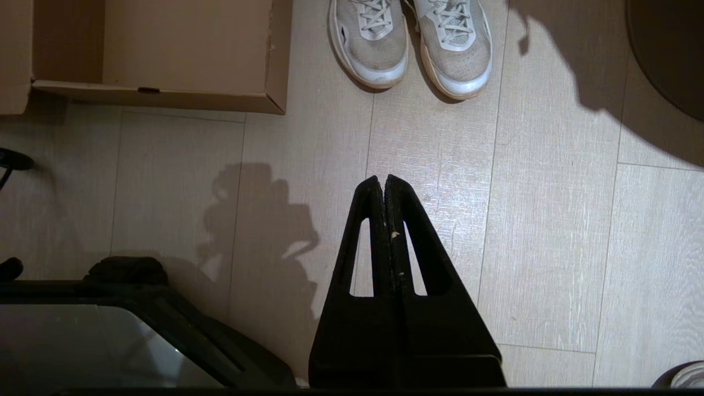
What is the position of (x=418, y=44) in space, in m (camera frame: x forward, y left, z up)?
(0.572, -0.105, 0.251)

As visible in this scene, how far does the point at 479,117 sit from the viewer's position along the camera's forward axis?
0.576 m

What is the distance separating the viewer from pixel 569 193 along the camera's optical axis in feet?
1.898

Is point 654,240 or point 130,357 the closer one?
point 130,357

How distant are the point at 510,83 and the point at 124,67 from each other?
0.633 metres

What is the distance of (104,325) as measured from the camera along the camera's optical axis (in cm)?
33.1

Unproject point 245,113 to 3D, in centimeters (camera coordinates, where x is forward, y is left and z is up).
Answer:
(58.2, 17.9, 14.1)

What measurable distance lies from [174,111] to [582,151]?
676mm

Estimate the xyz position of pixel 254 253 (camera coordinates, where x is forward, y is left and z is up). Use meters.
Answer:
(0.587, 0.165, -0.091)

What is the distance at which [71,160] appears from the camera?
0.585 meters

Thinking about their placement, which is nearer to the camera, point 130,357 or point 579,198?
point 130,357

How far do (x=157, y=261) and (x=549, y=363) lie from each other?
2.167 feet

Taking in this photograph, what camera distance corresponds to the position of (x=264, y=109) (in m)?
0.545

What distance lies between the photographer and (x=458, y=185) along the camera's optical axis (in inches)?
22.83

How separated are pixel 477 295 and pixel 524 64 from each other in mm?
385

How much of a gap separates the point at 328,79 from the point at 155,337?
1.425 feet

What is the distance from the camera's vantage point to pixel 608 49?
0.570 meters

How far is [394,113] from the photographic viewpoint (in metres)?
0.578

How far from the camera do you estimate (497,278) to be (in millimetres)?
583

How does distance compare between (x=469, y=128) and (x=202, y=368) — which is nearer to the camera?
(x=202, y=368)

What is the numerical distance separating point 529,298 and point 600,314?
0.403 ft
